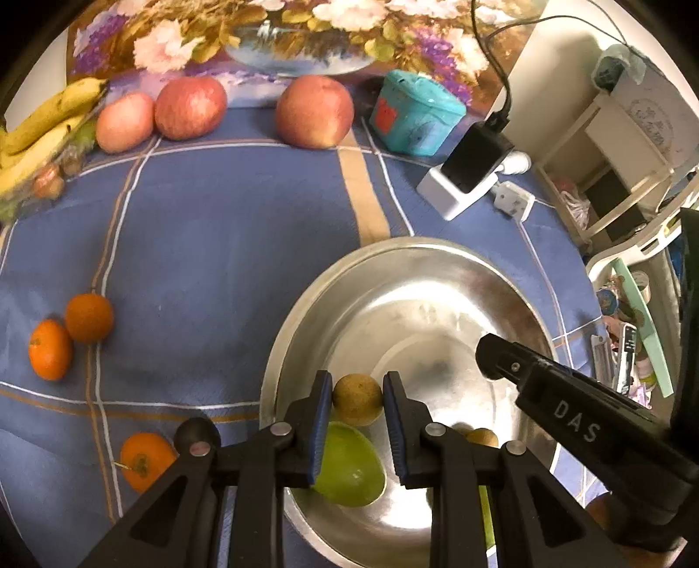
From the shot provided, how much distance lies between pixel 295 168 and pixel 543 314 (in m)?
0.294

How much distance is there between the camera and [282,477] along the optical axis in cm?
6.4

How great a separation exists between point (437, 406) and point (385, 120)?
28.7cm

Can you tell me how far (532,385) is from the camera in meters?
0.071

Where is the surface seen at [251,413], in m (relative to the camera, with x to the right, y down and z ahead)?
(-0.057, 0.060, 0.135)

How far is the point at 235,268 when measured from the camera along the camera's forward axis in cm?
16.1

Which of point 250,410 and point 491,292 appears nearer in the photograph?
point 250,410

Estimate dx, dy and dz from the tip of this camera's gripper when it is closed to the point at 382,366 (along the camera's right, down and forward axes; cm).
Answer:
(1.8, 0.4, 3.9)

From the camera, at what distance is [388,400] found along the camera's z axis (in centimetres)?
10.7

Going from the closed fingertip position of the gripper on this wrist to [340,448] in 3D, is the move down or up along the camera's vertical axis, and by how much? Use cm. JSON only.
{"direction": "down", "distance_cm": 3.2}

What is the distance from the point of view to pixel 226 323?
0.486 feet

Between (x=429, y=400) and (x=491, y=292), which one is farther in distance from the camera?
(x=491, y=292)

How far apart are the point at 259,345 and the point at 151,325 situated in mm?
73

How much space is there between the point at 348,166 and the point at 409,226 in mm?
84

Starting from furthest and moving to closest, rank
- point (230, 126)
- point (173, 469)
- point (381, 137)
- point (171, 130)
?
point (381, 137) > point (230, 126) > point (171, 130) > point (173, 469)

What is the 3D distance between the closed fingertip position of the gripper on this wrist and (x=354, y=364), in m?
0.034

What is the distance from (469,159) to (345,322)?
180mm

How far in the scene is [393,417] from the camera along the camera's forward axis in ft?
0.302

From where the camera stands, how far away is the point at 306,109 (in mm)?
181

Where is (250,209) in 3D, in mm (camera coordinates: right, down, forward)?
(-77, -73, 180)

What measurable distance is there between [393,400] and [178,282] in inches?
5.78

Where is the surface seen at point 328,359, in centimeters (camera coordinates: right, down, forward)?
(-1.5, 3.1, 15.8)

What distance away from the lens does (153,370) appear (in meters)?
0.124

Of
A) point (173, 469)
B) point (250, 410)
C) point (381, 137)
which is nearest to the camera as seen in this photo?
point (173, 469)

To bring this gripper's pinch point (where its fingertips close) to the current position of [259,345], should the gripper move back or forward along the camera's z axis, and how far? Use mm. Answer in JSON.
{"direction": "forward", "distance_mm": 19}

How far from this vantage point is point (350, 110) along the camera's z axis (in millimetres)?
202

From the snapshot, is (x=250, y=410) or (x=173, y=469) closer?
(x=173, y=469)
